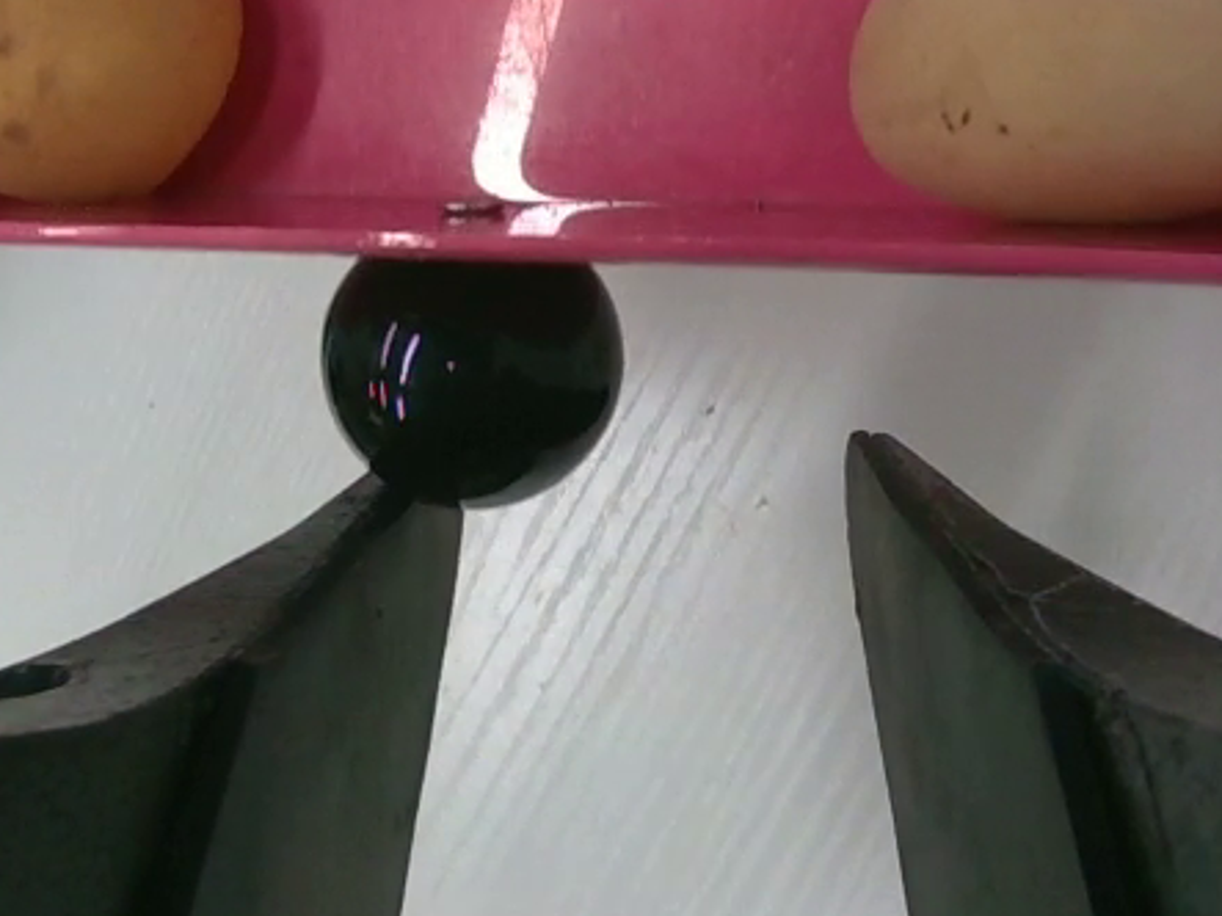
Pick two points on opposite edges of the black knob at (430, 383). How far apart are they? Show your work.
True size ≈ 3.0 cm
Edges: (325, 380), (620, 389)
Size in pixels = √((620 - 325)² + (389 - 380)²) = 295 px
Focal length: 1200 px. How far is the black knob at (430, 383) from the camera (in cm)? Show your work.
Distance = focal length · true size / size in pixels = 1200 · 3.0 / 295 = 12.2 cm
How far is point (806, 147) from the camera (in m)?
0.13
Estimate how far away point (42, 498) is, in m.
0.28
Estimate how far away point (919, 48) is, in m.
0.10
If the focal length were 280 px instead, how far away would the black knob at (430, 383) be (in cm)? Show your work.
Distance = focal length · true size / size in pixels = 280 · 3.0 / 295 = 2.8 cm
